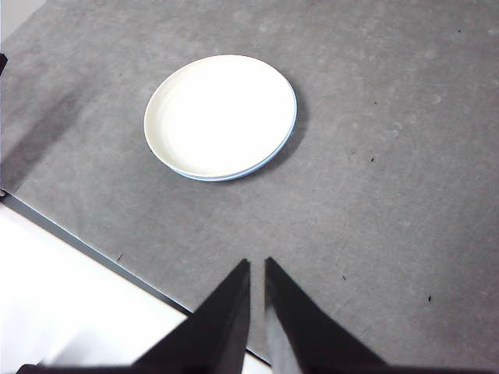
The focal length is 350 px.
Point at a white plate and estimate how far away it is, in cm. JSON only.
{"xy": [221, 116], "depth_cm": 49.2}
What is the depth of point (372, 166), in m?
0.421
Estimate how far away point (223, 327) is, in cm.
7.9
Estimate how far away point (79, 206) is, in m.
0.482
